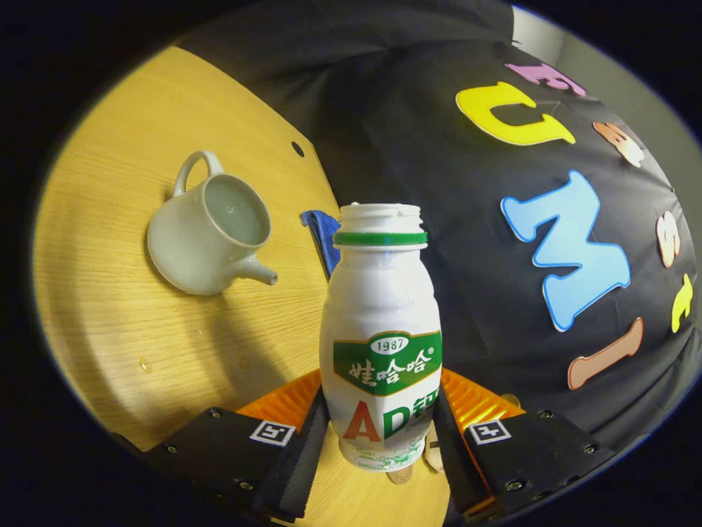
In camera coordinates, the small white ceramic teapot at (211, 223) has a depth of 119 millimetres.
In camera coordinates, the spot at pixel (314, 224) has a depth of 420 millimetres.
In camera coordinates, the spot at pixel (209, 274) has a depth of 143 millimetres.
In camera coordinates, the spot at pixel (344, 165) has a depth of 589 millimetres.
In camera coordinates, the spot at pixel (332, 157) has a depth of 599 millimetres.
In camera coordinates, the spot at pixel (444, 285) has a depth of 482 millimetres.
